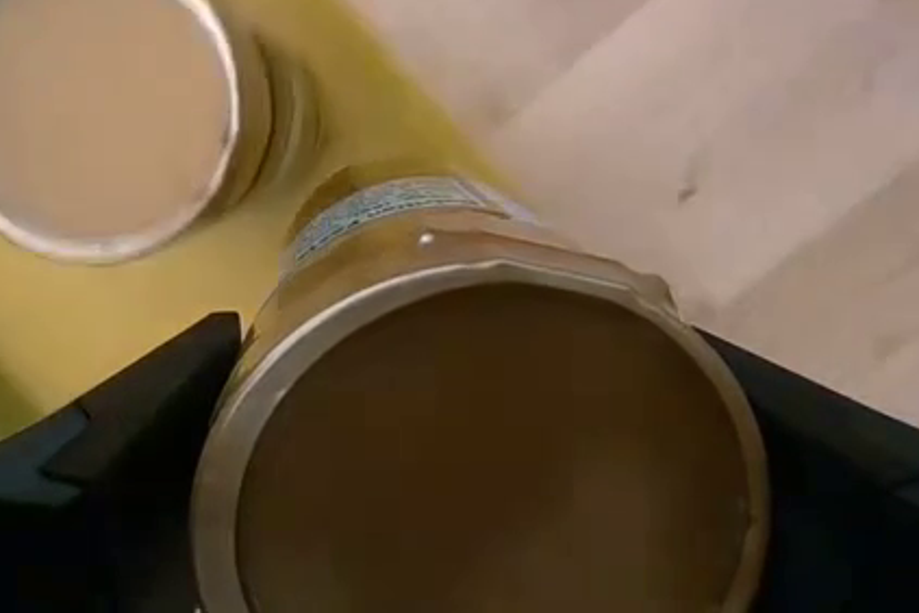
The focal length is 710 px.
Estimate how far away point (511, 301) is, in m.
0.067
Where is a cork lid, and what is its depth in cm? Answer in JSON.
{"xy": [507, 468], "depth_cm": 7.0}
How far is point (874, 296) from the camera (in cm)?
22.7
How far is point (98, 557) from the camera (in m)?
0.062
